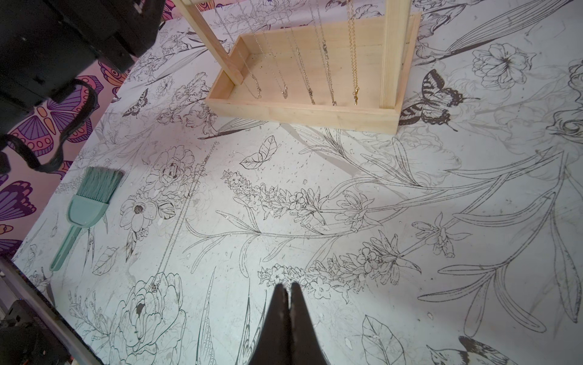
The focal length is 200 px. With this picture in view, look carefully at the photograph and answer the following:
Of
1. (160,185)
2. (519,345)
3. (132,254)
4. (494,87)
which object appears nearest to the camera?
(519,345)

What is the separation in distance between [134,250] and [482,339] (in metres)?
0.44

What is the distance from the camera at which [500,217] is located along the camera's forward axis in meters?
0.19

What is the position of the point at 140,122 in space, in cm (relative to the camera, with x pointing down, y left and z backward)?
(-12.2, 33.7, -47.4)

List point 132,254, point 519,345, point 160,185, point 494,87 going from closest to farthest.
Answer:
point 519,345 < point 494,87 < point 132,254 < point 160,185

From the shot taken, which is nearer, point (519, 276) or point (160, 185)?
point (519, 276)

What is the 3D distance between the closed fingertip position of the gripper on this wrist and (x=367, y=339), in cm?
14.9

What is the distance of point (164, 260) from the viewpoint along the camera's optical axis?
11.98 inches

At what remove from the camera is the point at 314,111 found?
0.27 m

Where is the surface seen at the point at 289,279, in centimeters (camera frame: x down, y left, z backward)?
(10.7, -0.4, -23.3)

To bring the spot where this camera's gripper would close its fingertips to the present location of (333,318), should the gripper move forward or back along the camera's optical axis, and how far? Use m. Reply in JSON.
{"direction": "forward", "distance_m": 0.110}

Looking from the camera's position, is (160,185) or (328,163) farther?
(160,185)

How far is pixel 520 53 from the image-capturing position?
23.5 cm

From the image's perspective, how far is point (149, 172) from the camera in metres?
0.39

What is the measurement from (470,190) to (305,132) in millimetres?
198

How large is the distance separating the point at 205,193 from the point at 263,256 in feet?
0.46

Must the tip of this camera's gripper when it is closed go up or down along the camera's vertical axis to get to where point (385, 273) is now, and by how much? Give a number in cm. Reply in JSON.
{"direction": "down", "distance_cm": 3.7}

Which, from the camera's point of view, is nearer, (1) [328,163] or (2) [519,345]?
(2) [519,345]

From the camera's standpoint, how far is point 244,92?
380 millimetres

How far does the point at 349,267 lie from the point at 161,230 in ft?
0.95

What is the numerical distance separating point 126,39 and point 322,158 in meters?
0.22

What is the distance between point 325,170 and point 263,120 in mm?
139

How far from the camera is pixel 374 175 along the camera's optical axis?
243 millimetres

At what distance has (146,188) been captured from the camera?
1.249 feet

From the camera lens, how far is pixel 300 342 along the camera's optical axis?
63 millimetres

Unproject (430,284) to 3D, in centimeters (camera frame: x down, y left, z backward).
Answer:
(9.0, -13.3, -18.8)

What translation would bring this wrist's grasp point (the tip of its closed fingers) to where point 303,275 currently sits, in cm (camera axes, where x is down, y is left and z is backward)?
(5.0, -1.9, -13.5)
